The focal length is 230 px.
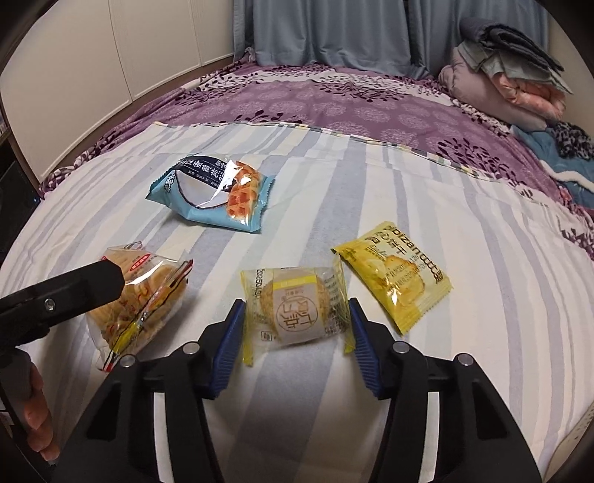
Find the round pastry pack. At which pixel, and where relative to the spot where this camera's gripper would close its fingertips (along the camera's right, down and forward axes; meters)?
(294,307), offset (-0.002, -0.006, -0.020)

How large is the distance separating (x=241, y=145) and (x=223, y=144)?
3.7cm

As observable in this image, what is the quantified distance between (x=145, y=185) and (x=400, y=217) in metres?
0.295

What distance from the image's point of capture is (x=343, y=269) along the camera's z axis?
14.6 cm

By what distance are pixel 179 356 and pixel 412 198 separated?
0.736 feet

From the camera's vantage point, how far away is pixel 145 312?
0.090m

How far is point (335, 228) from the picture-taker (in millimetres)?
171

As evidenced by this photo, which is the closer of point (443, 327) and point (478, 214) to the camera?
point (443, 327)

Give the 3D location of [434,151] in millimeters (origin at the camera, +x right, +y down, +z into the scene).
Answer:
(301, -203, 401)

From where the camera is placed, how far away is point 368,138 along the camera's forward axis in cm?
41.1

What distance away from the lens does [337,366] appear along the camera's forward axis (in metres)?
0.106

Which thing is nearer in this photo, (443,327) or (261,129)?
(443,327)

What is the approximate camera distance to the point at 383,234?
152mm

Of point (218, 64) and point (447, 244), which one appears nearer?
point (447, 244)

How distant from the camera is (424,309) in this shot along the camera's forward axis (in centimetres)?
12.0

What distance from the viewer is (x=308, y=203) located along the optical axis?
195 mm

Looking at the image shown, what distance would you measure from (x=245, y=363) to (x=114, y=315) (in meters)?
0.074

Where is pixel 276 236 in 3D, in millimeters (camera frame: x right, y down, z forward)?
(-15, -7, 170)
